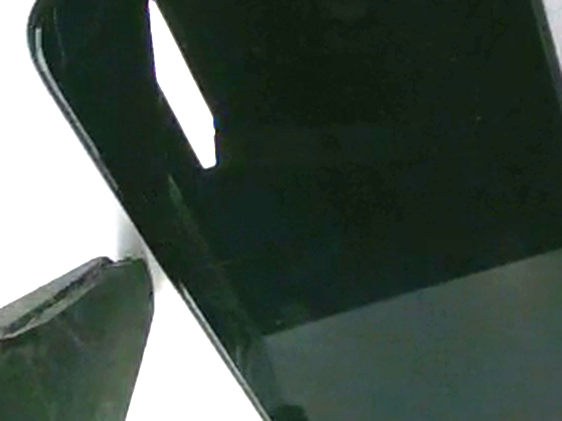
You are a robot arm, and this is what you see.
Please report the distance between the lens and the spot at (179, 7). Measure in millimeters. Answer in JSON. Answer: {"result_mm": 123}
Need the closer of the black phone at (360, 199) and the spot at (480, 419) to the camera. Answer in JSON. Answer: {"result": "black phone at (360, 199)"}
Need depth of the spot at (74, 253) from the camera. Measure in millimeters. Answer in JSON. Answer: {"result_mm": 154}
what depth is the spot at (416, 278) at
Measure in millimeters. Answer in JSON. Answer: {"result_mm": 148}
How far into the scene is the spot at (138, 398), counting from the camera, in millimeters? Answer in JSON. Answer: {"result_mm": 172}
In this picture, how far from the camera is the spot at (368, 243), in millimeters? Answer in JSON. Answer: {"result_mm": 144}
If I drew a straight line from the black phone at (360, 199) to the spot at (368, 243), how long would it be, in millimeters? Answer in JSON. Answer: {"result_mm": 9}
